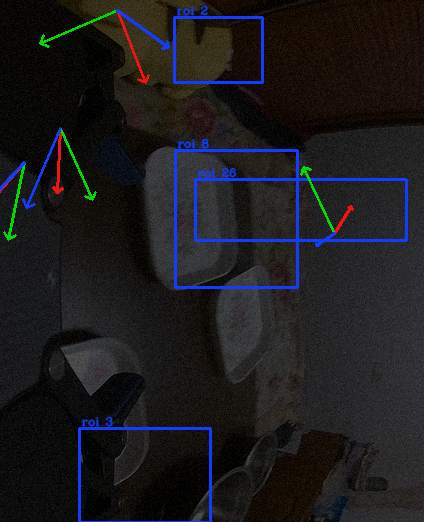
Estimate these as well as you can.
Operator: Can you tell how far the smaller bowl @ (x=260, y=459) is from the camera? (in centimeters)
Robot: 44.9 centimetres
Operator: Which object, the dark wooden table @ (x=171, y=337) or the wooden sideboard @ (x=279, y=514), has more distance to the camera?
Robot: the wooden sideboard
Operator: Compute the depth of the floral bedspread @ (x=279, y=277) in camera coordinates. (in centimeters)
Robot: 124.2 centimetres
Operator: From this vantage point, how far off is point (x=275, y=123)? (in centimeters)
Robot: 108.1 centimetres
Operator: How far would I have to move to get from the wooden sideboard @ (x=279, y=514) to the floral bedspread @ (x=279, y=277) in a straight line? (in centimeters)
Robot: 136.4 centimetres
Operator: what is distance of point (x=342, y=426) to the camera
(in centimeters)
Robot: 196.7 centimetres
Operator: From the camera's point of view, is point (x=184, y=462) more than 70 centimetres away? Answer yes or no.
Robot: no
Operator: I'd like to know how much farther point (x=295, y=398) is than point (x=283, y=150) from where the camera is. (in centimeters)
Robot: 25.5 centimetres
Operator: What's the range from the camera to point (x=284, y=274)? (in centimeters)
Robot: 129.4 centimetres
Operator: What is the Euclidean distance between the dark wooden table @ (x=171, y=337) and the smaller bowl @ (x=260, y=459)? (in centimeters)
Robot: 33.9 centimetres
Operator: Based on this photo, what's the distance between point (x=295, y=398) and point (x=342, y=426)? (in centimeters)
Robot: 102.5 centimetres
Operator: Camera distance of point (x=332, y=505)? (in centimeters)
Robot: 135.5 centimetres
